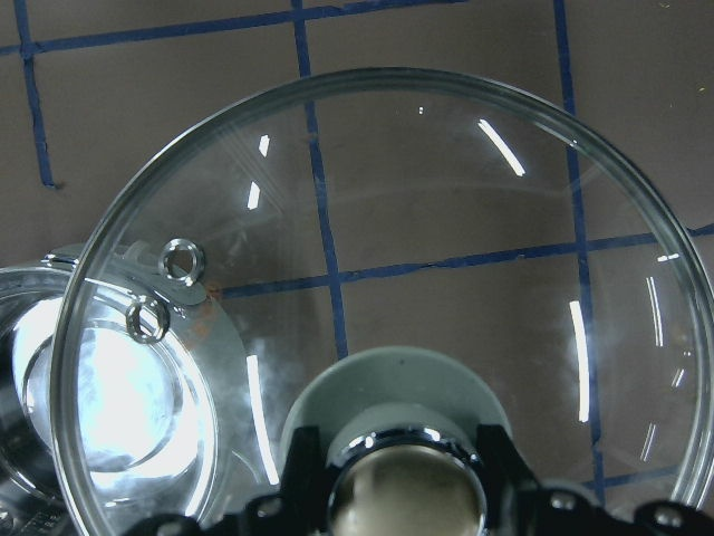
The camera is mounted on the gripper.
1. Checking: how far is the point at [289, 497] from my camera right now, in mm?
116 mm
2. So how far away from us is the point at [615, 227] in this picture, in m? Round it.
0.48 m
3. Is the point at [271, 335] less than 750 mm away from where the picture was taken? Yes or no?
Yes
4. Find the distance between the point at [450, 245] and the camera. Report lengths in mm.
478 mm
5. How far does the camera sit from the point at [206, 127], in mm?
177 mm
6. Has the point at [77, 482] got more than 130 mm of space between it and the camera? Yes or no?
Yes
